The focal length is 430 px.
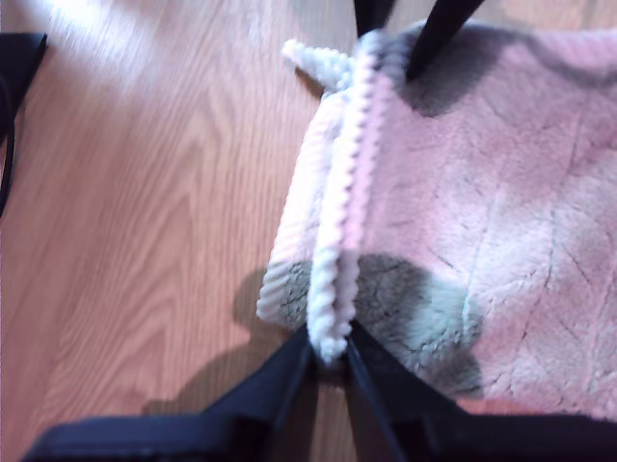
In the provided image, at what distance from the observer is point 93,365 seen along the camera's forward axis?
0.732 ft

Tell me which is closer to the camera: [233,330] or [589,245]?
[589,245]

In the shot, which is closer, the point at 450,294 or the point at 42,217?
the point at 450,294

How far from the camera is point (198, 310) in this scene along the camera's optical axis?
0.215m

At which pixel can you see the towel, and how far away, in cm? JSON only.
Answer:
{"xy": [483, 220], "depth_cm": 17.1}

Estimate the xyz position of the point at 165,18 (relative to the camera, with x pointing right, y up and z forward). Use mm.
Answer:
(-101, 147, 296)

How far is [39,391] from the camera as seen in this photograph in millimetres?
228

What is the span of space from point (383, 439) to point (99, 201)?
0.770 feet

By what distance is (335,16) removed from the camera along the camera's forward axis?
252mm

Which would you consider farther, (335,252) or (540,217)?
(540,217)

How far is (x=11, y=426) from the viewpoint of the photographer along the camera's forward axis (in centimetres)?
22.6

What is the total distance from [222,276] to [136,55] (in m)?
0.176

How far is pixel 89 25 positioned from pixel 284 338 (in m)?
0.279

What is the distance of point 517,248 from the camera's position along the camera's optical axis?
16.3 cm

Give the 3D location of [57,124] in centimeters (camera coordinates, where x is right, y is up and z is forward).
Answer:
(-17.3, 7.5, 29.4)

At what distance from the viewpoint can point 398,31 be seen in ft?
0.771

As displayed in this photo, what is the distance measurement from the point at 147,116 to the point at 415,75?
176mm

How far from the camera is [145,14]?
304 millimetres
